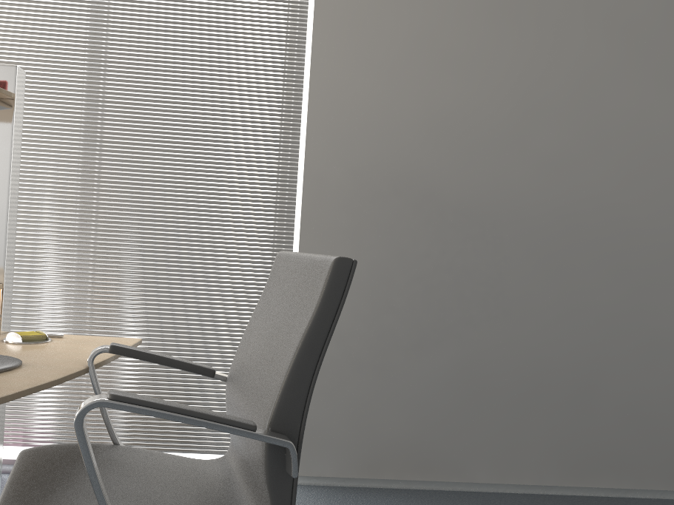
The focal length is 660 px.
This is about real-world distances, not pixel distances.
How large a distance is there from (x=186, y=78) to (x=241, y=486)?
2028 mm

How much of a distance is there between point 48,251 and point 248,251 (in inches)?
35.1

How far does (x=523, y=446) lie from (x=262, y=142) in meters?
1.84

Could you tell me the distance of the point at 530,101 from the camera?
9.95 feet

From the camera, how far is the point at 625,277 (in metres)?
3.08

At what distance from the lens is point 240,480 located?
1.52 meters

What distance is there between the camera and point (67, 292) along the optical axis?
2.92 metres

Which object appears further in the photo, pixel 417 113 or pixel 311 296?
pixel 417 113

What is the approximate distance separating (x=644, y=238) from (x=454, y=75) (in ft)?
3.83

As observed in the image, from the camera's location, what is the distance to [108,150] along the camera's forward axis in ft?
9.61

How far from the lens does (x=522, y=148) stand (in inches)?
119

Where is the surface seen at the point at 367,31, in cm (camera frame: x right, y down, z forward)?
(14, -100, 296)

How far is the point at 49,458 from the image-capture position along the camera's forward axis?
1.47m

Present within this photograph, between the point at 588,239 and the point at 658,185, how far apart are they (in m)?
0.42

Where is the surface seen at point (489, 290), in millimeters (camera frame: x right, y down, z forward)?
(698, 176, 3023)

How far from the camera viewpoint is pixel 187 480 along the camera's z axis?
4.94 feet

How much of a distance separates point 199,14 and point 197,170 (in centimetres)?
71

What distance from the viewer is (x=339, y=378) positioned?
297cm

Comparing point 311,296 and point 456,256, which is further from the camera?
point 456,256

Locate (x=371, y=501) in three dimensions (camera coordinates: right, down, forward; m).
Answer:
(0.14, 1.06, 2.79)
